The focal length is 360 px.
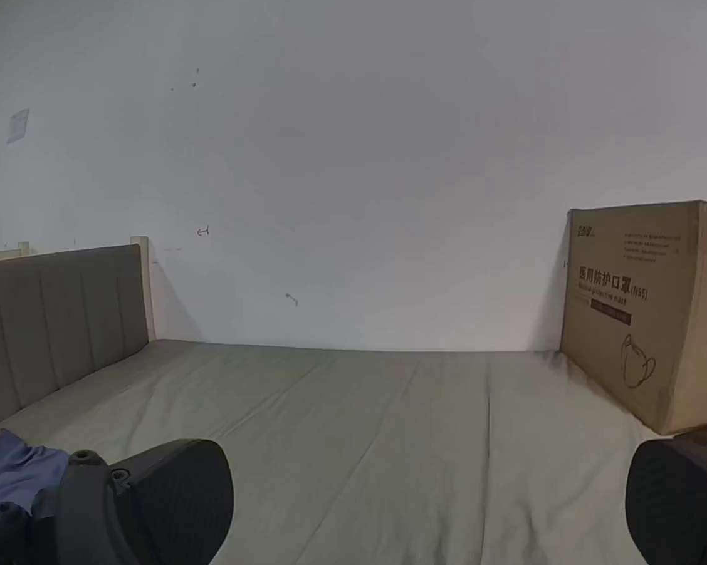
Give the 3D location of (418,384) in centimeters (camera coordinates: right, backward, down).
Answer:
(16.2, -87.9, 26.2)

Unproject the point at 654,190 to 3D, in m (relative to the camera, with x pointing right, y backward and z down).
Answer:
(1.053, -0.923, -0.335)

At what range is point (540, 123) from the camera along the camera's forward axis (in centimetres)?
98.1

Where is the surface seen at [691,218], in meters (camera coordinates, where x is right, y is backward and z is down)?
(0.629, -0.456, -0.123)

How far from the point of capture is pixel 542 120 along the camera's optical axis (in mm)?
978

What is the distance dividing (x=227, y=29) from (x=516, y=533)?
1.624m

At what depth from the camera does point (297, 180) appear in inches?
44.42

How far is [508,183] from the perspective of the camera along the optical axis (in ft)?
3.398

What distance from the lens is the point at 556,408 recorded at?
69.0cm

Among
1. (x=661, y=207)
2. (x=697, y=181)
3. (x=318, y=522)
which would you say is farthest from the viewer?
(x=697, y=181)

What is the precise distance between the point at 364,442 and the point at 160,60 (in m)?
1.512

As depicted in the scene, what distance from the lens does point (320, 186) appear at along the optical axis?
1122 millimetres

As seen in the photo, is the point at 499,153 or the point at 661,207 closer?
the point at 661,207

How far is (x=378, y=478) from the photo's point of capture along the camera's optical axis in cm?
52.1

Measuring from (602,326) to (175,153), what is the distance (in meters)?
1.512

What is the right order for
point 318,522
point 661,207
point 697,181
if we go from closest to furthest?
point 318,522, point 661,207, point 697,181

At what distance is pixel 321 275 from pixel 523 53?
1024 mm

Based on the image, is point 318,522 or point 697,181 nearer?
point 318,522

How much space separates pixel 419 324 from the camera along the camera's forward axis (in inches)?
45.01

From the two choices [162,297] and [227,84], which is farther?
[162,297]

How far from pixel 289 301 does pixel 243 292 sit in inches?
6.74

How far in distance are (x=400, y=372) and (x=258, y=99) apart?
99.9 centimetres

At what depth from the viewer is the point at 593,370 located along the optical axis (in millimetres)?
832
